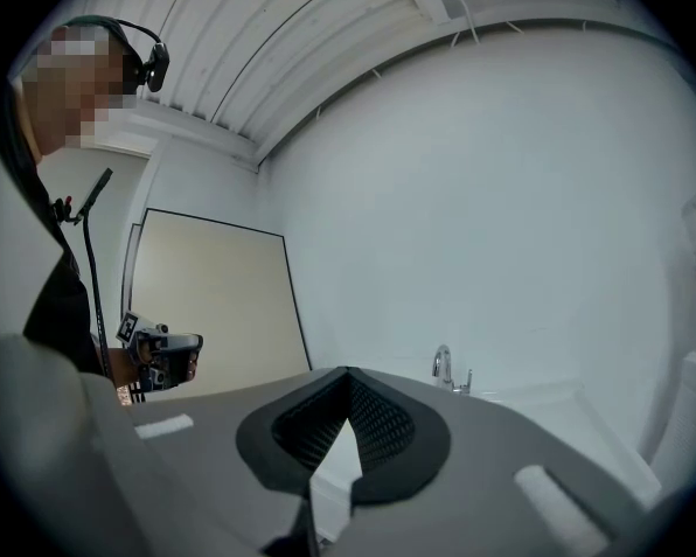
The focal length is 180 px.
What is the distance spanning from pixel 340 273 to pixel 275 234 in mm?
667

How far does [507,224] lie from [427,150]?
50.2cm

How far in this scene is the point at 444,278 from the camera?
640 mm

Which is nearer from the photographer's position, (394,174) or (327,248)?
(394,174)

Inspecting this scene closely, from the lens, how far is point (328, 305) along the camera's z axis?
3.231 ft

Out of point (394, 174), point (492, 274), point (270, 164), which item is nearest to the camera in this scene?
point (492, 274)

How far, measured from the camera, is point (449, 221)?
0.636 m

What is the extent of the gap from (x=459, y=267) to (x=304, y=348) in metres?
0.978

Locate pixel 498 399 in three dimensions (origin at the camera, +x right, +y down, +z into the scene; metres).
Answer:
(0.557, 0.454, 0.450)

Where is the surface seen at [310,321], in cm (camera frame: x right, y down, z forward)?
(-23.8, 27.0, 107.0)

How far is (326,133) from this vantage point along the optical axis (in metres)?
1.129

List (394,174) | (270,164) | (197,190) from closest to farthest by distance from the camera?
(394,174) → (197,190) → (270,164)

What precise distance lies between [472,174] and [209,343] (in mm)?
1382

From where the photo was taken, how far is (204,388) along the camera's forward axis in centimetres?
57.7

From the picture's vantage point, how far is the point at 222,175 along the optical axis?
1.313 metres

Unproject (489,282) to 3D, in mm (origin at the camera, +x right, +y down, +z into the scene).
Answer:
(516, 12, 535)

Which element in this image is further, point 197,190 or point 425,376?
point 197,190

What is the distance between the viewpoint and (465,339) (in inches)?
22.49

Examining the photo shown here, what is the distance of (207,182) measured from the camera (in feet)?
3.913

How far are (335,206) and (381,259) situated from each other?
0.460 metres

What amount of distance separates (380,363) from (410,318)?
27.1 cm

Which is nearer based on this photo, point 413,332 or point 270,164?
point 413,332

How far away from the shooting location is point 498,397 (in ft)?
1.494
